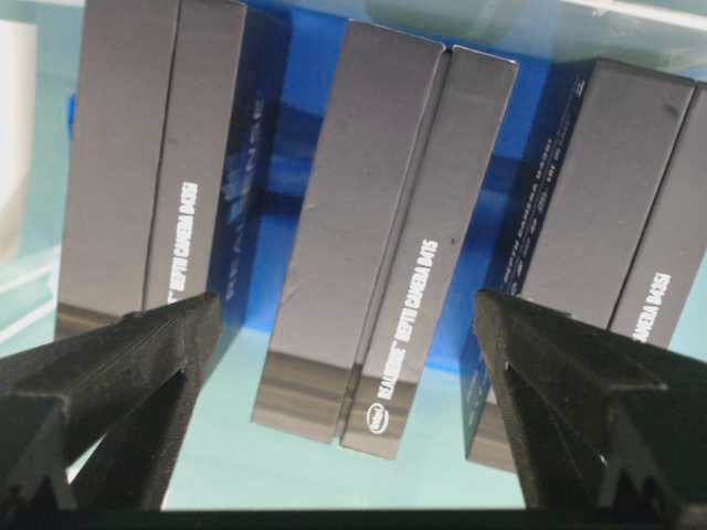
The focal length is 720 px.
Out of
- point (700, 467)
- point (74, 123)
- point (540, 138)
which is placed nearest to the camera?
point (700, 467)

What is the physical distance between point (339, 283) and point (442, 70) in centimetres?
7.7

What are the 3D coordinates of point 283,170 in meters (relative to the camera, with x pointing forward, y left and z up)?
(0.332, 0.030, 0.048)

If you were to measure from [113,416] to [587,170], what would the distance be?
16.9 cm

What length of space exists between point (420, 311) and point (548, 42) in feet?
0.333

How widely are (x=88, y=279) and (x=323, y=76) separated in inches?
5.32

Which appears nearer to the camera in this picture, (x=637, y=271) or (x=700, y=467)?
(x=700, y=467)

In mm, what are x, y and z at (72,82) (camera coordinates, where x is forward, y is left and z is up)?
(311, 120, 83)

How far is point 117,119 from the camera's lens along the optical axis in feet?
0.781

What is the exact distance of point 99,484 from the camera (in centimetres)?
11.9

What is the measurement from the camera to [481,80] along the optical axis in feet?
0.730

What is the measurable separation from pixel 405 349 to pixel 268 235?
0.117 m

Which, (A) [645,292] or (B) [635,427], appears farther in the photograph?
(A) [645,292]

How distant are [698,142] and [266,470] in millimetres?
250

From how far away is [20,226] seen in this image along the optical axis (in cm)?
30.1

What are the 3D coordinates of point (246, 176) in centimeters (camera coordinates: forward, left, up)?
(28.1, 4.0, 3.8)

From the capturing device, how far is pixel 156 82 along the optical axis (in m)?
0.234

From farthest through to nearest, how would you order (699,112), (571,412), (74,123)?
(74,123), (699,112), (571,412)

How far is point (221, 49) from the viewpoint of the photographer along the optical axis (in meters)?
0.229

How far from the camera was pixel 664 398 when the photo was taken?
0.295 feet

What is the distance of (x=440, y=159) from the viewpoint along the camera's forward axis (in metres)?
0.230

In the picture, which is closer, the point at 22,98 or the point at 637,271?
the point at 637,271

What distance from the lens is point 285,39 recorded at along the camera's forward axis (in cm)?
30.1
